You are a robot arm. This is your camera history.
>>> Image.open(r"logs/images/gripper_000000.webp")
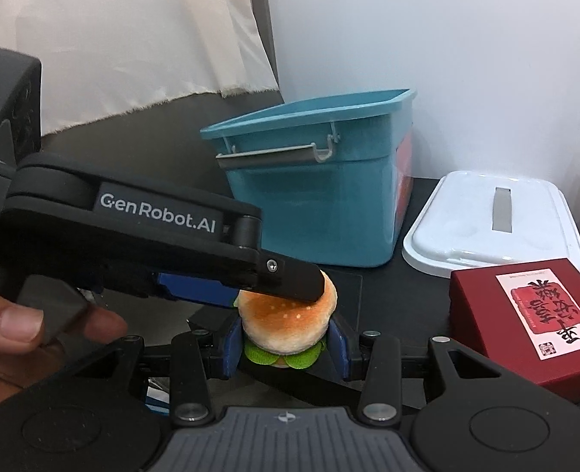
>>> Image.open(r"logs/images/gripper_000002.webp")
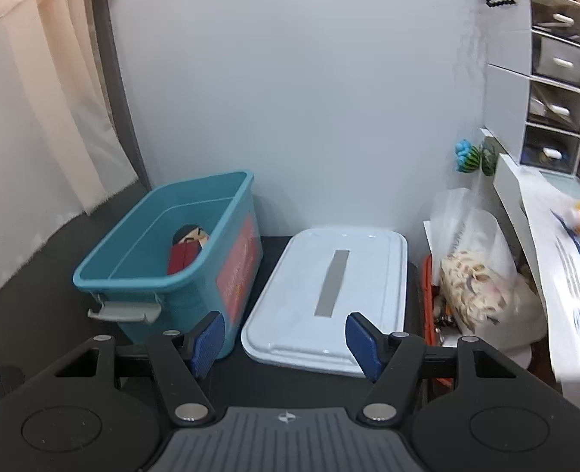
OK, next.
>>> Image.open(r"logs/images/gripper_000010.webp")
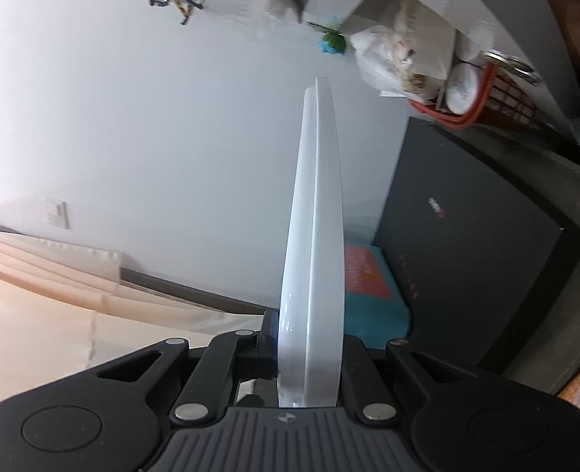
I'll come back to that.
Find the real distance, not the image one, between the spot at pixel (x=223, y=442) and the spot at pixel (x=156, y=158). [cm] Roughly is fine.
64
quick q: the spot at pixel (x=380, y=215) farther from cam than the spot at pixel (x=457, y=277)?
Yes
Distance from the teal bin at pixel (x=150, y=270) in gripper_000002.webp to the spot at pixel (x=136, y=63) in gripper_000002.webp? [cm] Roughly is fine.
39
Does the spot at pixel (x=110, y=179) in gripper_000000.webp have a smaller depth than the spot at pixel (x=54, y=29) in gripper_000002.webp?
Yes
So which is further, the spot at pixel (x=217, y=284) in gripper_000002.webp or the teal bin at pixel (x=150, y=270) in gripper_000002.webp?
teal bin at pixel (x=150, y=270) in gripper_000002.webp
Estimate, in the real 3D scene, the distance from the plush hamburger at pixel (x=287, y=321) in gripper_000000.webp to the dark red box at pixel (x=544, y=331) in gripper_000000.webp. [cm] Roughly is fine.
15
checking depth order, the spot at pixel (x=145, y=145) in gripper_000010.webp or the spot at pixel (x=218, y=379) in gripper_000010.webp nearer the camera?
spot at pixel (x=218, y=379) in gripper_000010.webp
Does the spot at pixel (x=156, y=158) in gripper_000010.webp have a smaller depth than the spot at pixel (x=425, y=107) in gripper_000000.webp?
No
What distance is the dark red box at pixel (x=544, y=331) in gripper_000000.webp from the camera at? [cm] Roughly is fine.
13
